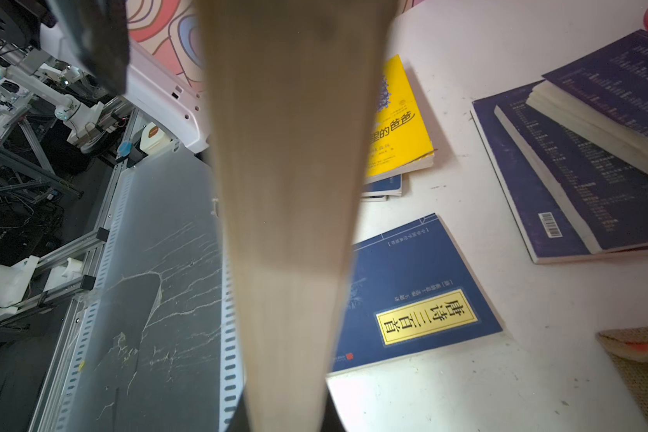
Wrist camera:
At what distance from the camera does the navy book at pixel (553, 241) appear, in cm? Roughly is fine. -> 25 cm
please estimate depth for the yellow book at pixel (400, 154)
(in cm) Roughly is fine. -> 35 cm
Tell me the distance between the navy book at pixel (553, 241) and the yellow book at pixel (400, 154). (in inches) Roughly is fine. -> 7 in
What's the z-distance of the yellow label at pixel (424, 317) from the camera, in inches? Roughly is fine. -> 11 in
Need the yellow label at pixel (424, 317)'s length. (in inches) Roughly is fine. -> 4 in
